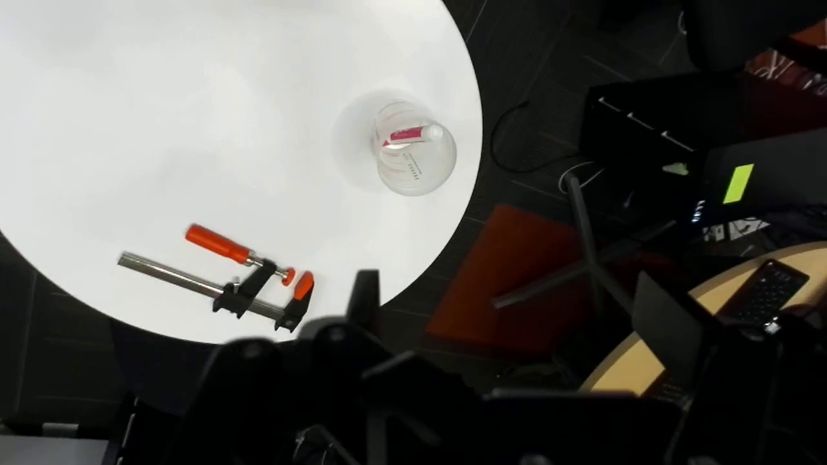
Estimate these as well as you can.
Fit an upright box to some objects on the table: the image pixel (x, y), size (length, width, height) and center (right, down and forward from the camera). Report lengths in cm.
clear plastic cup: [415, 154]; [9.0, 7.7, 10.9]; [-0.6, -10.4, 57.7] cm

